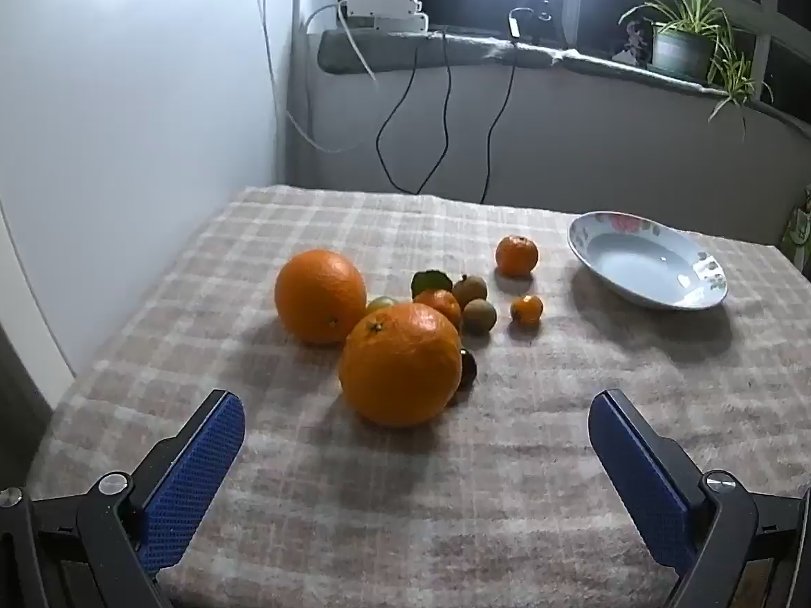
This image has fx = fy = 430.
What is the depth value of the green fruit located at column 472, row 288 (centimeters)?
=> 33.1 cm
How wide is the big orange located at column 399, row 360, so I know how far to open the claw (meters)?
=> 0.068 m
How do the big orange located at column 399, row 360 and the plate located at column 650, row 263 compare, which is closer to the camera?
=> The big orange
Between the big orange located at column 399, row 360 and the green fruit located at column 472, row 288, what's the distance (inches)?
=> 5.1 in
